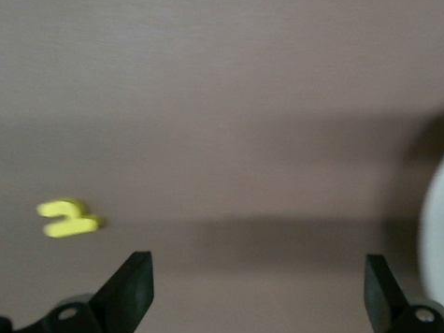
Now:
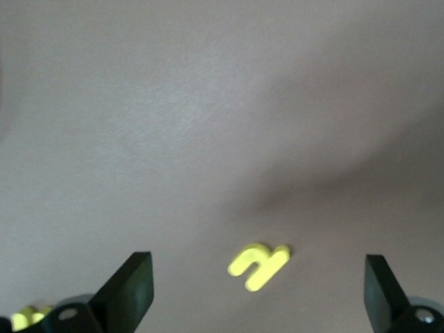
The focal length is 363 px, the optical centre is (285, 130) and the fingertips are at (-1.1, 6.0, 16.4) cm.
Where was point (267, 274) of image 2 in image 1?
[69, 230]
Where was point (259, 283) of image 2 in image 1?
[57, 233]
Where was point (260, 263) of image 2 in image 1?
[68, 218]
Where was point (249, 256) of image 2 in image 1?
[61, 207]
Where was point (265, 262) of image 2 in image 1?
[74, 220]
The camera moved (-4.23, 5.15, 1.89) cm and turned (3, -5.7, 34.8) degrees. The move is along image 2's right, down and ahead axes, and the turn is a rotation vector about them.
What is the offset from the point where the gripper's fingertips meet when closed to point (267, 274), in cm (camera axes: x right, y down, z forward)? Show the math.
Match in image 1: (69, 230)
Lens distortion: small
Without the rotation = (69, 230) rotated by (-3, 5.7, -34.8) degrees = (206, 339)
Parallax in y = 339 - 274 = 65 px
Pixels from centre = 339 - 130 = 209 px
Depth = (focal length * move down - pixels from centre * move ahead) / parallax = (363 * 5.15 - 209 * 1.89) / 65 = (1869.45 - 395.01) / 65 = 1474.44 / 65 = 22.7 cm
Right of the camera = (x - centre x) * depth / focal length = (267 - 285) * 22.7 / 363 = -1.1 cm
Down from the camera = (y - centre y) * depth / focal length = (274 - 130) * 22.7 / 363 = 9.0 cm
Offset = (right, down, depth) - fingertips = (-1.1, 9.0, 22.7) - (-1.1, 6.0, 16.4) = (0.0, 3.0, 6.3) cm
Is that point where the fingertips would close? no
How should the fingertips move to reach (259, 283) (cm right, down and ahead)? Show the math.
Match in image 1: (57, 233)
Lens distortion: small
Without the rotation = (57, 233) rotated by (-3, 5.7, -34.8) degrees = (198, 348)
Parallax in y = 348 - 283 = 65 px
Pixels from centre = 348 - 130 = 218 px
Depth = (focal length * move down - pixels from centre * move ahead) / parallax = (363 * 5.15 - 218 * 1.89) / 65 = (1869.45 - 412.02) / 65 = 1457.43 / 65 = 22.4 cm
Right of the camera = (x - centre x) * depth / focal length = (259 - 285) * 22.4 / 363 = -1.6 cm
Down from the camera = (y - centre y) * depth / focal length = (283 - 130) * 22.4 / 363 = 9.4 cm
Offset = (right, down, depth) - fingertips = (-1.6, 9.4, 22.4) - (-1.1, 6.0, 16.4) = (-0.5, 3.4, 6.0) cm
Is that point where the fingertips would close? no
